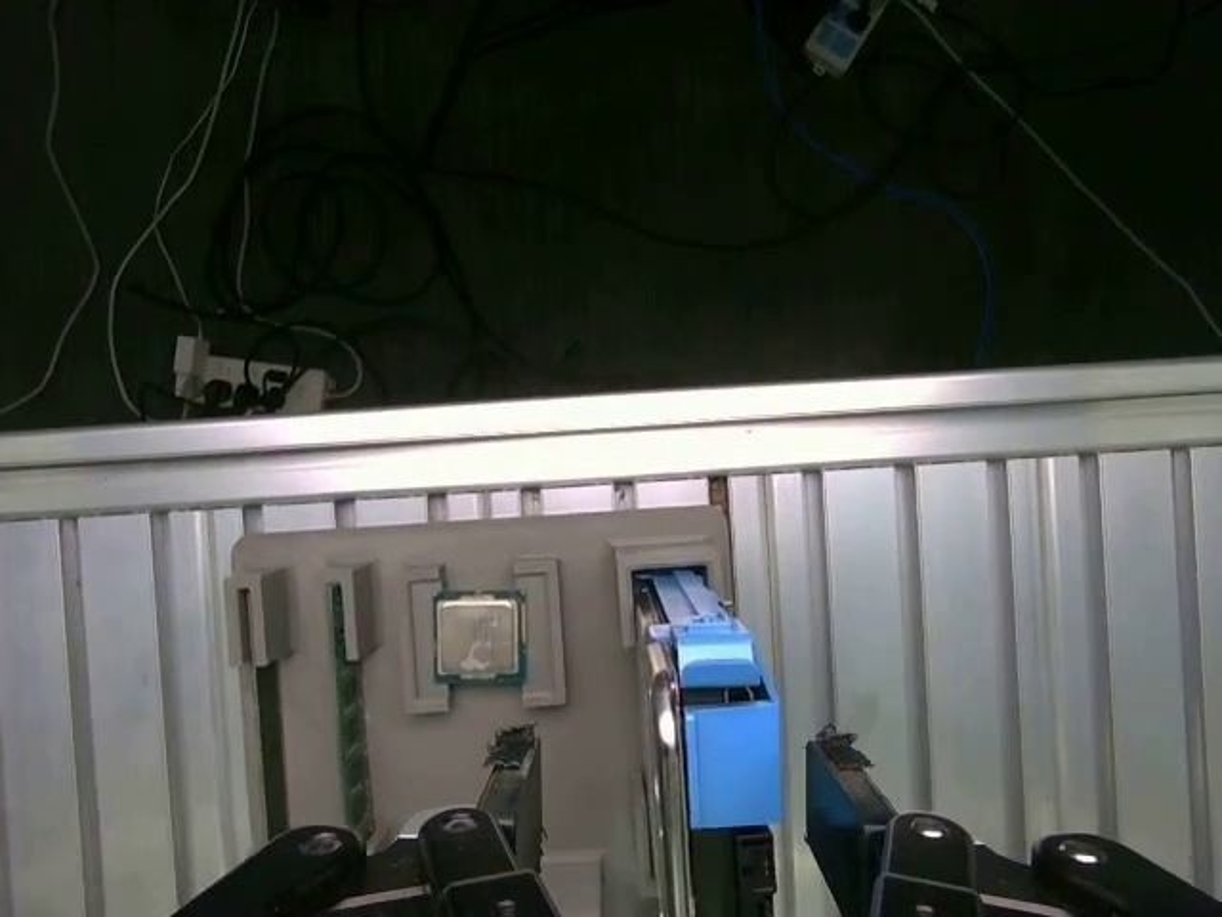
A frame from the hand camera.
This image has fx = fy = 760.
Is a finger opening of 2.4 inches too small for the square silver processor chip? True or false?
false

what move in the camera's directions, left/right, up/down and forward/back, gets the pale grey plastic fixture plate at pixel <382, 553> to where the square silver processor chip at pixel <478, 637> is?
right 1.6 inches / down 1.3 inches / back 0.4 inches

